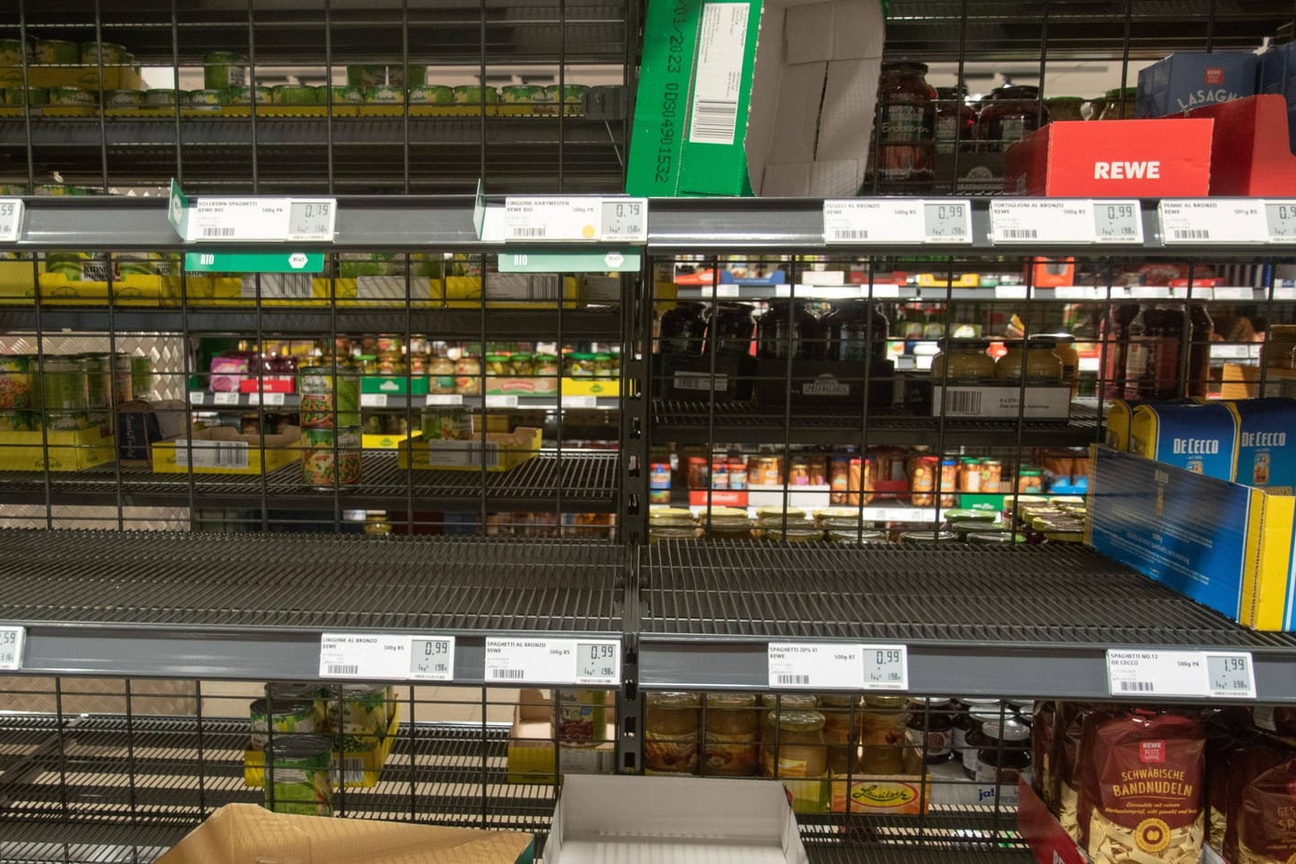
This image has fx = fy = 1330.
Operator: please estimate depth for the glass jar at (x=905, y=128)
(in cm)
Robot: 169 cm
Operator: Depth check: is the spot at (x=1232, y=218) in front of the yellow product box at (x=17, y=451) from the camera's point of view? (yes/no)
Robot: yes
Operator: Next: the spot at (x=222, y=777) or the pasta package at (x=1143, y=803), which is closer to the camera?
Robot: the pasta package at (x=1143, y=803)
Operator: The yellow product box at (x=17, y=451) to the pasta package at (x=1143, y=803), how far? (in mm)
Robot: 1751 mm
